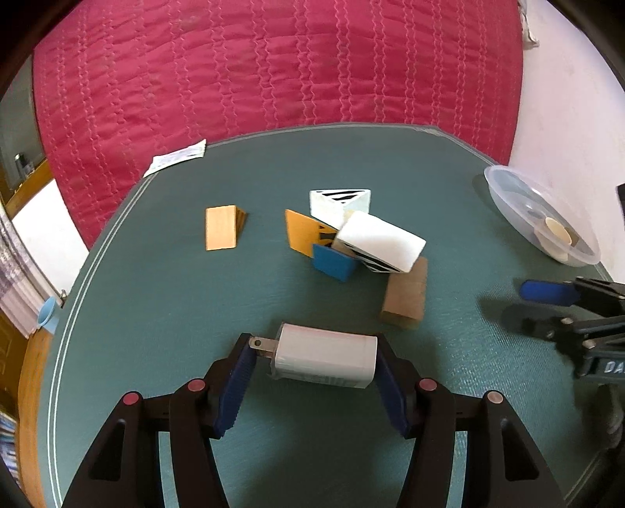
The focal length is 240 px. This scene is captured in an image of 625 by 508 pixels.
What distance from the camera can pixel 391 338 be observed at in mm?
146

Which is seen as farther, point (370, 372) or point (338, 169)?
point (338, 169)

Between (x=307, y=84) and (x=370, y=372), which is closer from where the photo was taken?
(x=370, y=372)

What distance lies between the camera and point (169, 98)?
39.0 centimetres

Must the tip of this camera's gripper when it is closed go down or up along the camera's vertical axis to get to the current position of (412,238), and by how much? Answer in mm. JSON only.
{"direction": "up", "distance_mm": 60}

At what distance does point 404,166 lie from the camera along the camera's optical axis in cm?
32.7

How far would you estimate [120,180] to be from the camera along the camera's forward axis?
1.573 ft

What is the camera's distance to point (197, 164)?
385mm

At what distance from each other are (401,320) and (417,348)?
21 mm

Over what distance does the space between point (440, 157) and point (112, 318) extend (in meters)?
0.535

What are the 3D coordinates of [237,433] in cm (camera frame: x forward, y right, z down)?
(10.9, -4.3, 8.9)

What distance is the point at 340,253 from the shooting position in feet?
0.546

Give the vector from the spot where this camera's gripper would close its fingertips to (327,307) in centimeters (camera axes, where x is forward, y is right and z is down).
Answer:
(3.5, 0.9, -1.2)

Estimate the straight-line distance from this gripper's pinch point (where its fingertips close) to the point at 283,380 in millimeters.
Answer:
33

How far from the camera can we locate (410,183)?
0.940 ft

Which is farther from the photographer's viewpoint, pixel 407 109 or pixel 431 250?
pixel 407 109

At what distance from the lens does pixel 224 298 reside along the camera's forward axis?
17.4 centimetres

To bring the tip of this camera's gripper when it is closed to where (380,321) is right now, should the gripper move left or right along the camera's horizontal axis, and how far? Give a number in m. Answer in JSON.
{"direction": "right", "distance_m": 0.045}

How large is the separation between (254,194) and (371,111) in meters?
0.489

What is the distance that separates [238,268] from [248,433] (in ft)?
0.424

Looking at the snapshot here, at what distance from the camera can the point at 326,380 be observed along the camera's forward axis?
9.7cm

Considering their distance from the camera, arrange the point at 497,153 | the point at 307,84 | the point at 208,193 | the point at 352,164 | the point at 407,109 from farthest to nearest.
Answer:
the point at 497,153 > the point at 407,109 > the point at 307,84 > the point at 352,164 > the point at 208,193

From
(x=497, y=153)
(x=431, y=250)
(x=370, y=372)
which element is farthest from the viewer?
(x=497, y=153)

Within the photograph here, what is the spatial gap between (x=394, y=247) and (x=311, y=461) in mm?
141

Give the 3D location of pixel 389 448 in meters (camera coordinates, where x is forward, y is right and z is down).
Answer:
(0.100, 0.040, 0.093)

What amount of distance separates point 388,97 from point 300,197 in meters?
0.519

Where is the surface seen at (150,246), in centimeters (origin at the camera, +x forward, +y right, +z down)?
(22.7, -18.5, -3.2)
